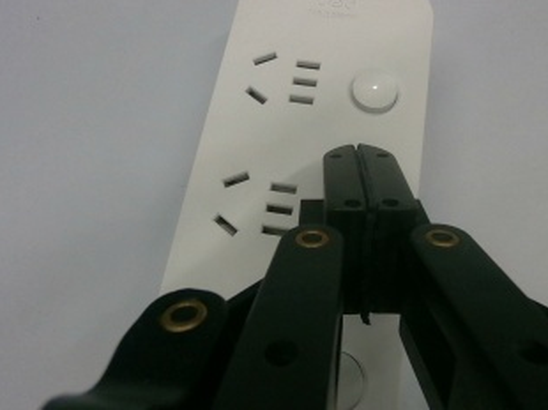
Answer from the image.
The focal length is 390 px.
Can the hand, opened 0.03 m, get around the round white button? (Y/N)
Y
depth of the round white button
Close to 0.13 m.
